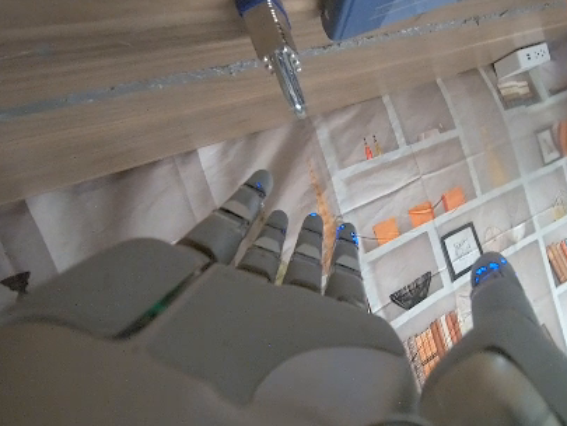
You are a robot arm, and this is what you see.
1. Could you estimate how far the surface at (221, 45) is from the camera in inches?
about 10.4 in
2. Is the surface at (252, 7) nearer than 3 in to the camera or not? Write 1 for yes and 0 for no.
0
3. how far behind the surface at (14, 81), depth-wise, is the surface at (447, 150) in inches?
about 17.1 in
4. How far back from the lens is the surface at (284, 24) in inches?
about 8.6 in
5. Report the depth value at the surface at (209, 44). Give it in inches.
about 10.1 in
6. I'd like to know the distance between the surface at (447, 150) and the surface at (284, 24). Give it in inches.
about 23.1 in
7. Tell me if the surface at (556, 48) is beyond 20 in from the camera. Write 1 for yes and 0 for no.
1
